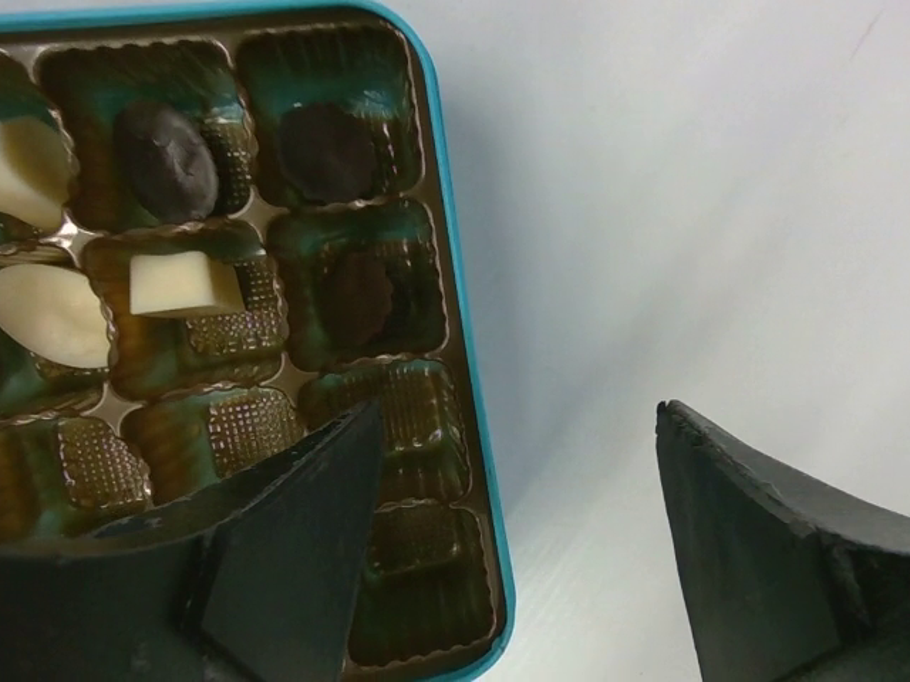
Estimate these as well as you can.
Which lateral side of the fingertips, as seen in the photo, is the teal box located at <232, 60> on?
Left
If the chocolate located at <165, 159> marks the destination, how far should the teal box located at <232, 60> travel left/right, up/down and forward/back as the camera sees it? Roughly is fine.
Left 1 inch, down 1 inch, forward 1 inch
